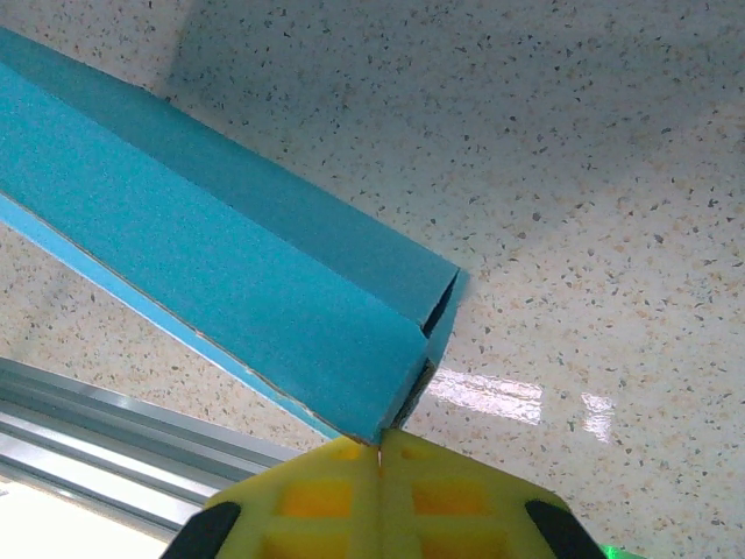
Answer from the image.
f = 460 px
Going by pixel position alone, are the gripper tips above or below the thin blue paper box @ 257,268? The gripper tips appear below the thin blue paper box @ 257,268 in the picture.
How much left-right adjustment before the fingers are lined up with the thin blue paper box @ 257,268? Approximately 25 mm left.
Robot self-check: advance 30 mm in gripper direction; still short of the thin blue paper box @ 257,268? No
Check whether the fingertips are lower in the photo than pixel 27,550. No.
